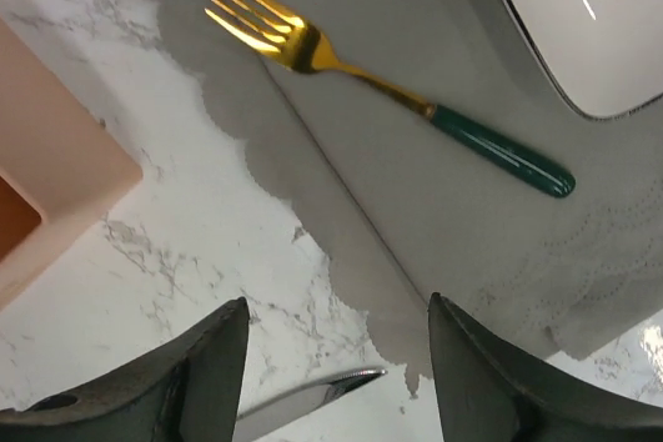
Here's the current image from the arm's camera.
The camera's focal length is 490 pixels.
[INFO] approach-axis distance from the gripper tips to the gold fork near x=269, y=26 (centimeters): 13.9
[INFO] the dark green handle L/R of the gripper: right
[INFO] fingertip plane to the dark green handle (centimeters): 10.2
